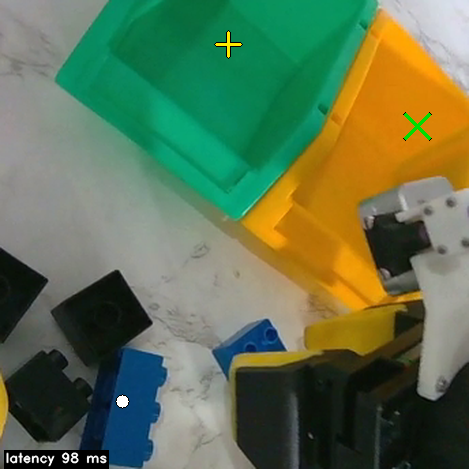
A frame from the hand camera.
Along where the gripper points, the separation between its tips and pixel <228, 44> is 318 mm.
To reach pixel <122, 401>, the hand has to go left.
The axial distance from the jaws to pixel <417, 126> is 330 mm.
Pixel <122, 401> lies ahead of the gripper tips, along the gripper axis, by 90 mm.
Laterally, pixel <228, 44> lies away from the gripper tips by 33 mm to the left.
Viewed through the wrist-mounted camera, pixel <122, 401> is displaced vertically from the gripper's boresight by 107 mm down.
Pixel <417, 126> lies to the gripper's right.
